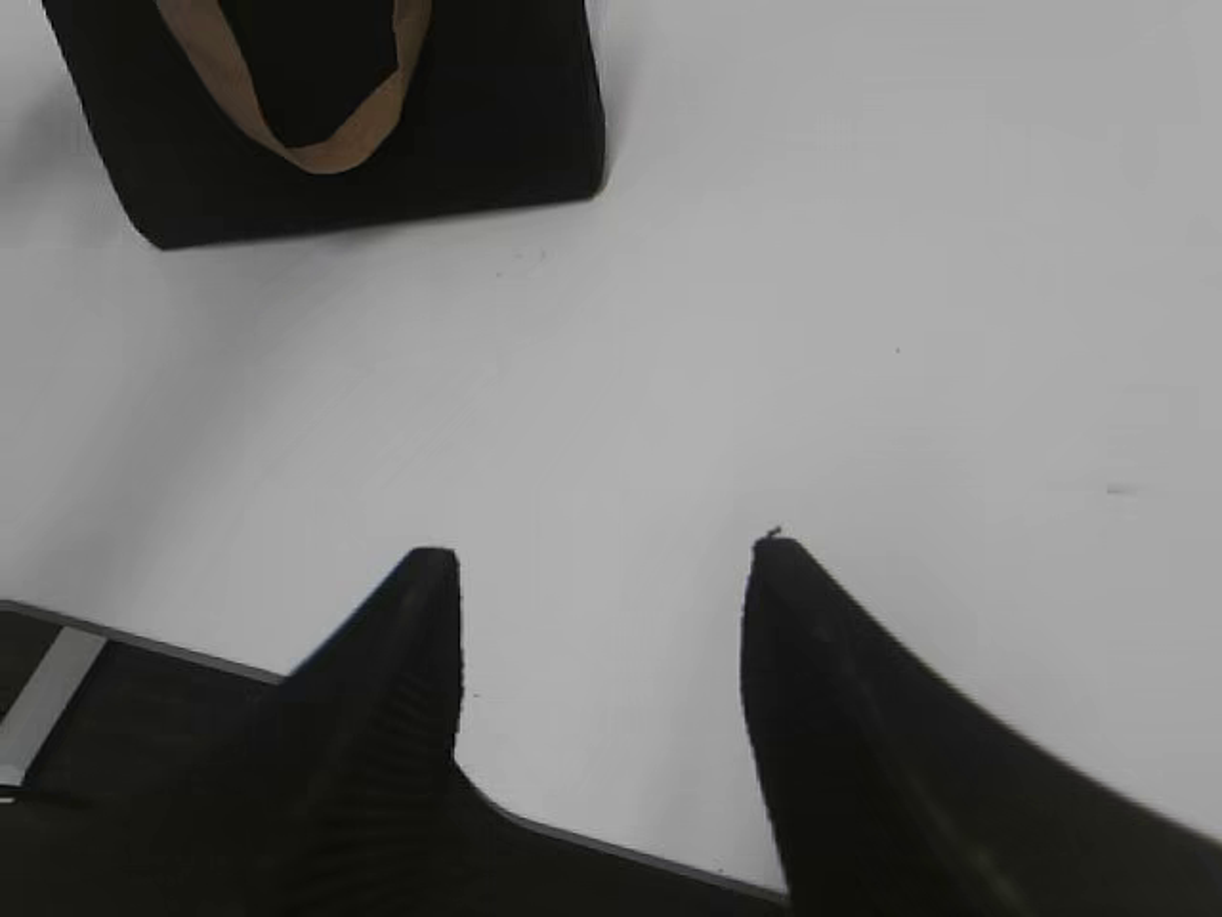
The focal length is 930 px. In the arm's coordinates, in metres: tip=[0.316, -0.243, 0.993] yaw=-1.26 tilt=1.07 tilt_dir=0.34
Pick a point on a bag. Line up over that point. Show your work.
Bag: pixel (478, 96)
Where the gripper would land: (630, 889)
Gap right in the picture ≈ -0.054 m
Gap up in the picture ≈ 0.298 m
Picture right, in the arm's axes = (cos(yaw), sin(yaw)) = (cos(-1.26), sin(-1.26)) = (0.306, -0.952)
Picture up, in the arm's axes = (-sin(yaw), cos(yaw)) = (0.952, 0.306)
Move = gap right × picture right + gap up × picture up = -0.054 × (0.306, -0.952) + 0.298 × (0.952, 0.306) = (0.267, 0.143) m
Goal = tip + move = (0.316, -0.243) + (0.267, 0.143) = (0.583, -0.100) m
Distance to move = √(0.267² + 0.143²) = 0.303 m
Lined up before moving (within 0.02 m)? 0.303 ≥ 0.02, so no
